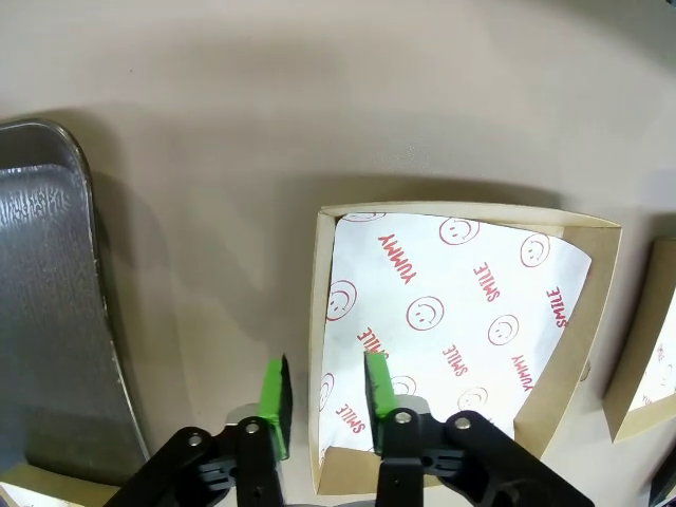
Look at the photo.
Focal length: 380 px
Q1. Which one is deeper in the image, the printed liner at (454, 307) or the surface at (101, 87)?
A1. The printed liner at (454, 307)

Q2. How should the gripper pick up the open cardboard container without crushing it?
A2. Pinch one side wall gently

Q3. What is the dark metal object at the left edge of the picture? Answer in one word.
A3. Tray

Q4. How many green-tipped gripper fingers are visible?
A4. Two

